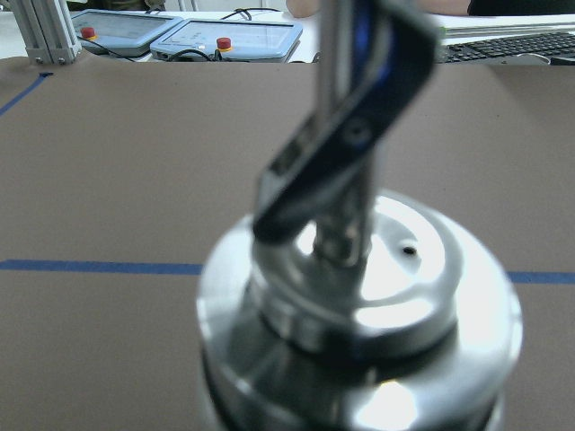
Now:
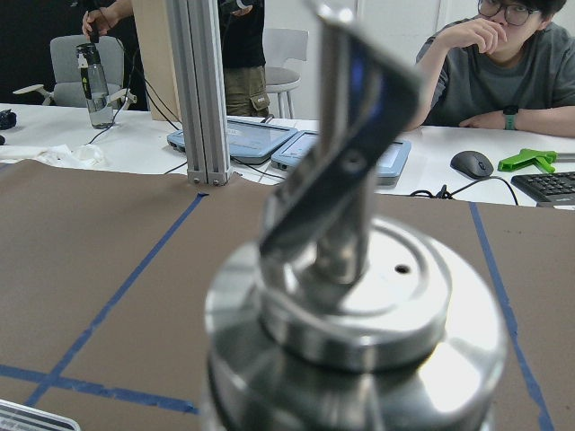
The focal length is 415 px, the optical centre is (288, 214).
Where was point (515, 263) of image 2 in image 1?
hidden
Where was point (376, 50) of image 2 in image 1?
moved
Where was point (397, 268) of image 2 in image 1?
moved
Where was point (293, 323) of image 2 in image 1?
moved
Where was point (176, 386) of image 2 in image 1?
out of view
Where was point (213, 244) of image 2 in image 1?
[50, 119]
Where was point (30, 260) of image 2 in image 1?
out of view
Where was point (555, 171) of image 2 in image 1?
[442, 44]
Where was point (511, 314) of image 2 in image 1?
hidden
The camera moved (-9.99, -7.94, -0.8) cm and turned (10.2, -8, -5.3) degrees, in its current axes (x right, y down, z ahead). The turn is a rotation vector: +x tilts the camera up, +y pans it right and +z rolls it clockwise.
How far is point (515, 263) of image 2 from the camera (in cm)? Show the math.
Same point in image 1: hidden, so can't triangulate
Depth by eye ≈ 48.5 cm
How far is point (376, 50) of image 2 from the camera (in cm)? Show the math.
Same point in image 1: it moved, so can't triangulate
Depth by eye ≈ 9.2 cm
